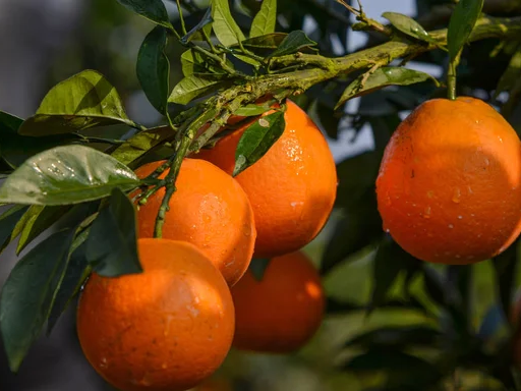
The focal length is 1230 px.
**Question:** Estimate the camera's range to the orange located at [455, 182].
**Answer:** 61.2 cm.

**Question:** Depth of the green leaf located at [65, 177] from the viewer?
**Answer:** 53.5 cm.

